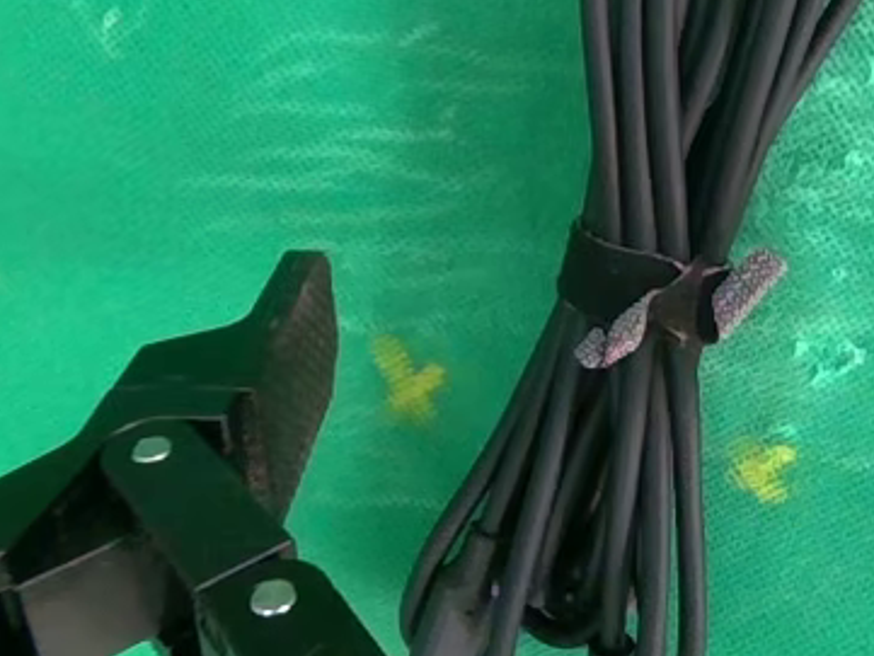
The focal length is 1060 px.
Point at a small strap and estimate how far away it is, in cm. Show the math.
Location: (637, 291)
Edge pixels: (558, 290), (742, 319)
Apparent span = sqrt((742 - 558)^2 + (319 - 290)^2) = 186 px
Actual span: about 2.7 cm
Depth = focal length * actual span / apparent span = 1060 * 2.7 / 186 = 15.4 cm
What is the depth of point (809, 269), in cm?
17.2
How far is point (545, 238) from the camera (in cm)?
17.4
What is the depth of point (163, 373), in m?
0.125
